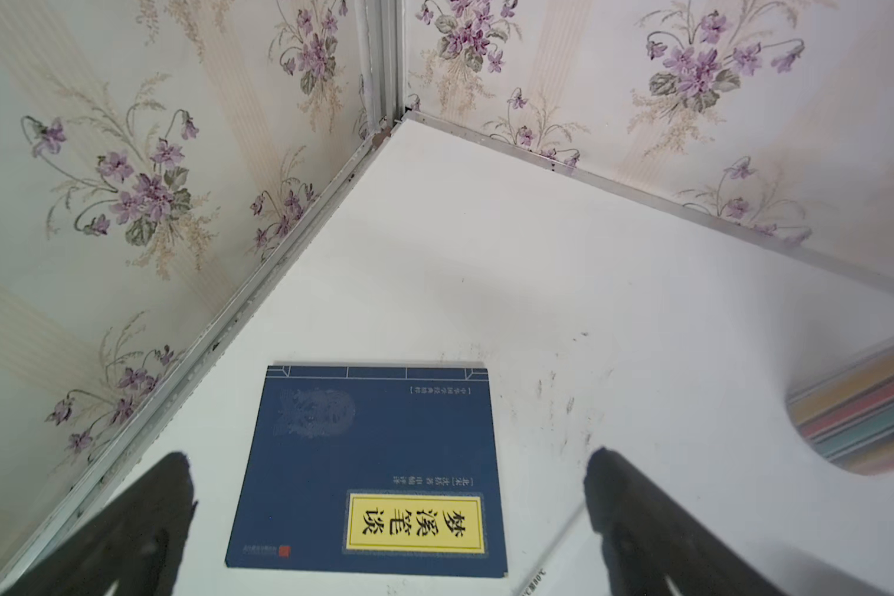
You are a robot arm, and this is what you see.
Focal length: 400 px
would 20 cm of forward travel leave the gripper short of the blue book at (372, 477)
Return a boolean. False
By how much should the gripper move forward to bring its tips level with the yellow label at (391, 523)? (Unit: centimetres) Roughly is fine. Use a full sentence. Measured along the approach axis, the fingertips are short of the yellow label at (391, 523) by 10 cm.
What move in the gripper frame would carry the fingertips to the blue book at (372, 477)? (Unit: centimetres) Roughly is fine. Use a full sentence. The fingertips will meet the blue book at (372, 477) after a gripper-frame move of 2 cm left, 18 cm down and 12 cm forward.
